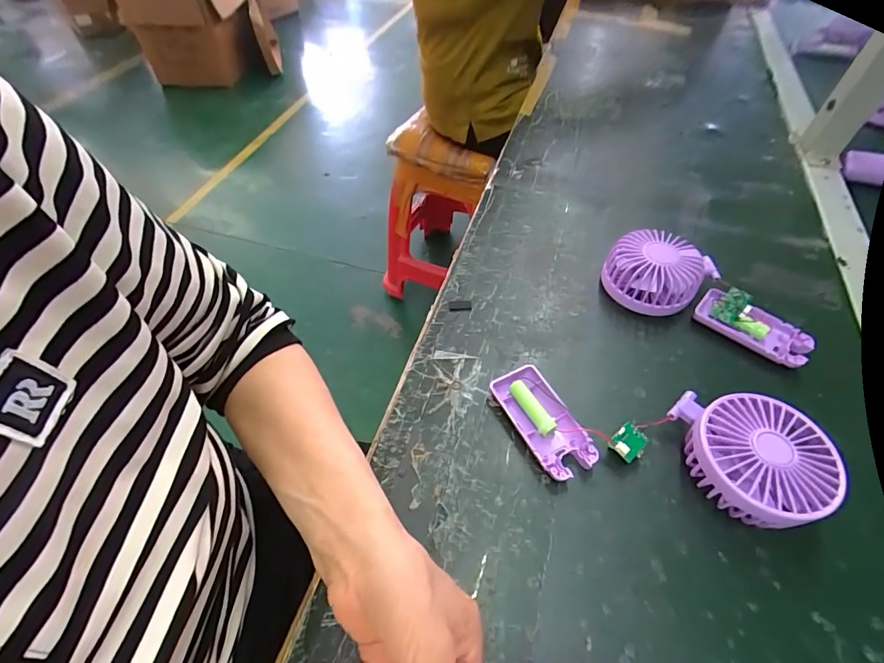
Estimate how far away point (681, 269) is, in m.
0.376
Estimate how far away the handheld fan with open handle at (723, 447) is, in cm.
31.4
